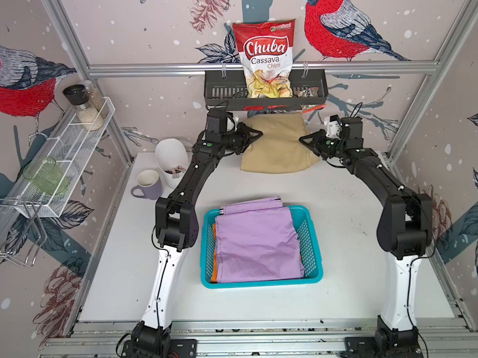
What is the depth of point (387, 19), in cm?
86.5
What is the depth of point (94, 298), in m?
0.869
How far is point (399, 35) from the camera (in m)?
0.896
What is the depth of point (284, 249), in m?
0.874
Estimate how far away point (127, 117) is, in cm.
112.6
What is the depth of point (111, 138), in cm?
115.2
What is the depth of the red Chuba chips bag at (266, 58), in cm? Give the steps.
Edges: (240, 58), (291, 58)
True span ≈ 15.6 cm
Span in the image = 291 - 240 = 51 px
Focal length ≈ 280 px
Depth = focal length * true span / span in the image = 280 * 15.6 / 51 = 85.6 cm
